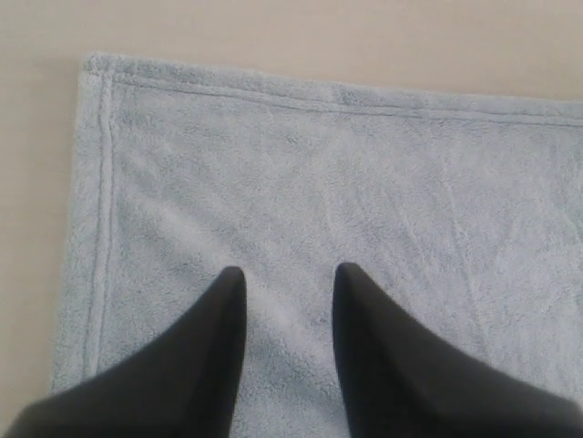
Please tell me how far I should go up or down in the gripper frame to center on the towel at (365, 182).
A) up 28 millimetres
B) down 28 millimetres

B

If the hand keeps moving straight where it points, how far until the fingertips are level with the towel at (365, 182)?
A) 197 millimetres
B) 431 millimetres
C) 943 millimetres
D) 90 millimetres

A

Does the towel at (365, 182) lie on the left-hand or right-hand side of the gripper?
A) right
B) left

A

